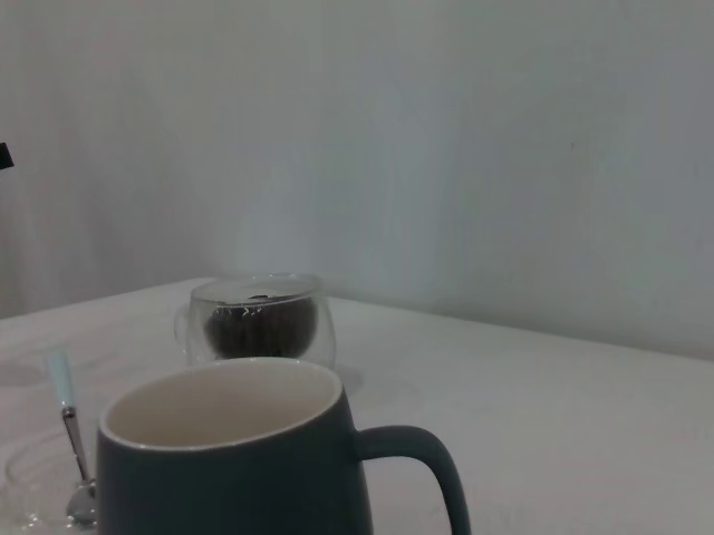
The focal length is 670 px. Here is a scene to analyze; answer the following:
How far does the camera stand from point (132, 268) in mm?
994

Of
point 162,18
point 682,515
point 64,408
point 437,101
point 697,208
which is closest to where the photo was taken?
point 682,515

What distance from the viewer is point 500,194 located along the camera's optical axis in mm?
571

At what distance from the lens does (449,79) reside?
22.75 inches

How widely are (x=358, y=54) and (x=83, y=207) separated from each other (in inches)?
23.58

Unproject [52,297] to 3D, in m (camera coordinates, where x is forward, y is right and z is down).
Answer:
(1.191, -0.544, 0.049)

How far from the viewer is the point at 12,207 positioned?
47.65 inches

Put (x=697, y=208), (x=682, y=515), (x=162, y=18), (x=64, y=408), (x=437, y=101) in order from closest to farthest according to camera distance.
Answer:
1. (x=682, y=515)
2. (x=64, y=408)
3. (x=697, y=208)
4. (x=437, y=101)
5. (x=162, y=18)

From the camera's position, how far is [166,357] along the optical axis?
542 mm

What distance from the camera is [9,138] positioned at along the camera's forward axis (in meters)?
1.15

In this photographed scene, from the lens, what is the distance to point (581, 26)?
0.49 meters

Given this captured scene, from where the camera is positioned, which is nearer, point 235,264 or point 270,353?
point 270,353

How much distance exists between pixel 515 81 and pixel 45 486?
1.407 feet

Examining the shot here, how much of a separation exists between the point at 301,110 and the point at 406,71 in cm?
13.9

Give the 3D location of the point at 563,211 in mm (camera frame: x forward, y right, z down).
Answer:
(537, 158, -46)

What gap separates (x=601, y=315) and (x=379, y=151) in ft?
0.83

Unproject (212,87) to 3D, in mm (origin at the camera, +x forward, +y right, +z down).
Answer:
(780, -174, -209)

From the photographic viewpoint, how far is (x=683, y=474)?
1.063ft

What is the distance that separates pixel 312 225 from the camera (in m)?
0.73

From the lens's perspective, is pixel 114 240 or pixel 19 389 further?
pixel 114 240

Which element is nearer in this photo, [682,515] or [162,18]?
[682,515]

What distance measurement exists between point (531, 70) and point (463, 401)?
0.27 meters

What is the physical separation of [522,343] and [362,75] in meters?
0.29
